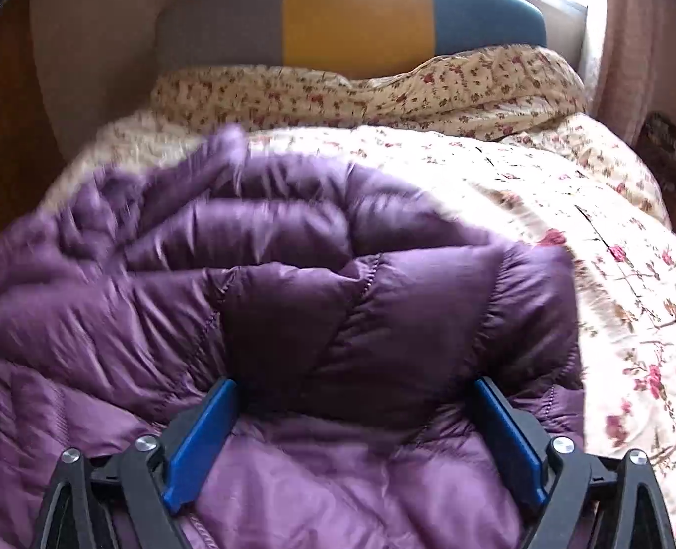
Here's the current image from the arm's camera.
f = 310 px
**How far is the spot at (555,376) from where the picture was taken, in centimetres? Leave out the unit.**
8.5

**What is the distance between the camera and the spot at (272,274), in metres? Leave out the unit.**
0.117

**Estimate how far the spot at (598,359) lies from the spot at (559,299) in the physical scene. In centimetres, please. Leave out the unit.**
6.8

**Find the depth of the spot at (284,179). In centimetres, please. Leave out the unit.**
15.5

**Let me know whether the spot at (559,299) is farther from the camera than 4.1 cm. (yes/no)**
Yes.

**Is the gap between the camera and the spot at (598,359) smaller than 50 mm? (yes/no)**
No.

